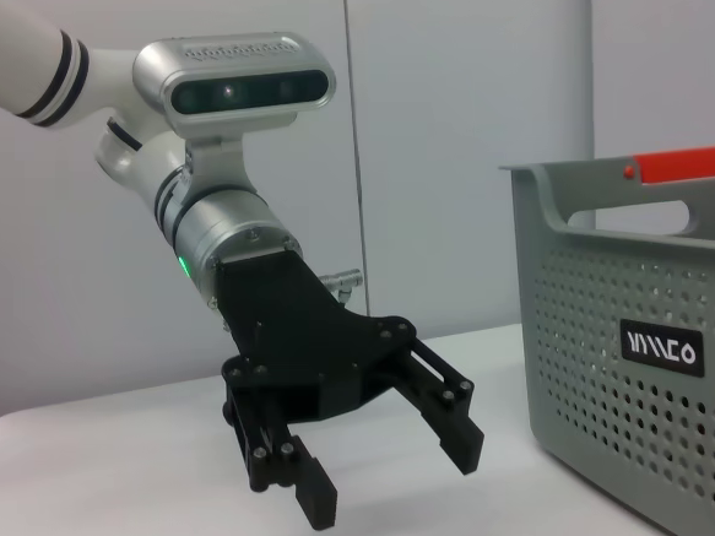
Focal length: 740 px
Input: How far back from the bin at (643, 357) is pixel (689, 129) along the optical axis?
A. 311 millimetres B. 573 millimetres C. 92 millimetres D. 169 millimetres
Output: A
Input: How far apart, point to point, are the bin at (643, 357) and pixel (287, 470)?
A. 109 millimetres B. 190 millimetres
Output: B
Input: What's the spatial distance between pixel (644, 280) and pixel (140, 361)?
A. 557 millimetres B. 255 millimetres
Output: A
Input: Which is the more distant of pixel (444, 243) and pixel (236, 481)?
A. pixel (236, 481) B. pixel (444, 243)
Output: B
